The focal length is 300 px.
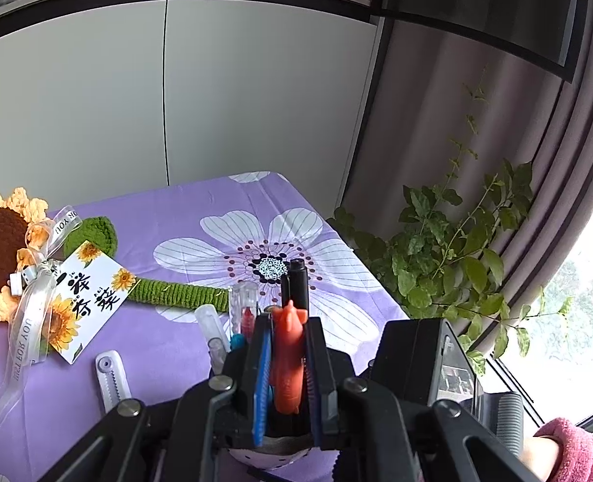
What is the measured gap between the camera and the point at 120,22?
0.375 metres

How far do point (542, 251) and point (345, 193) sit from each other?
2.243ft

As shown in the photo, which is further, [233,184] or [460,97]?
[460,97]

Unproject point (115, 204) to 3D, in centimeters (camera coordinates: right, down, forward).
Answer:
(-27.0, -5.7, 39.1)

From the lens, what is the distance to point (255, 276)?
0.334 meters

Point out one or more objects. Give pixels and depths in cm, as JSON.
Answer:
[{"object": "small white cutter", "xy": [109, 376], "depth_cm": 19.8}, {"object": "leafy plant", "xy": [452, 253], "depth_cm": 54.0}, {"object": "holder", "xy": [270, 451], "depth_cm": 11.6}, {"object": "orange pen", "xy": [287, 361], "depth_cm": 11.7}, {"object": "card", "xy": [90, 292], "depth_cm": 24.0}]

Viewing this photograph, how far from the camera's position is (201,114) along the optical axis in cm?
59.6

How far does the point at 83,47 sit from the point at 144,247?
42.5 cm

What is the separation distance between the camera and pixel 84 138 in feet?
1.577

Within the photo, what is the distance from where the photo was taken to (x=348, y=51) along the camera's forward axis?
2.163 feet

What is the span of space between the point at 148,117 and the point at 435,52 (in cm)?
70.1

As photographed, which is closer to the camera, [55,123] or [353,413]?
[353,413]

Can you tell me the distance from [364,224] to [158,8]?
87.7 centimetres

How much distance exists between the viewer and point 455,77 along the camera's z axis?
57.3 cm

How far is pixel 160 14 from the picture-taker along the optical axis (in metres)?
0.407

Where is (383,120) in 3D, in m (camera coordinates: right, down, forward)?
(0.258, -0.359, 0.823)

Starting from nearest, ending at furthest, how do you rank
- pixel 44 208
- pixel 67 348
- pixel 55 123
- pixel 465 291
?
pixel 67 348 → pixel 44 208 → pixel 55 123 → pixel 465 291

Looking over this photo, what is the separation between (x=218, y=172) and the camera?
2.346 ft
